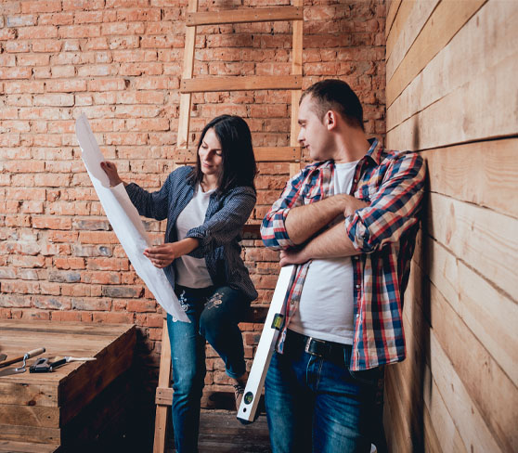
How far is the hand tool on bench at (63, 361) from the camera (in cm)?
190.9
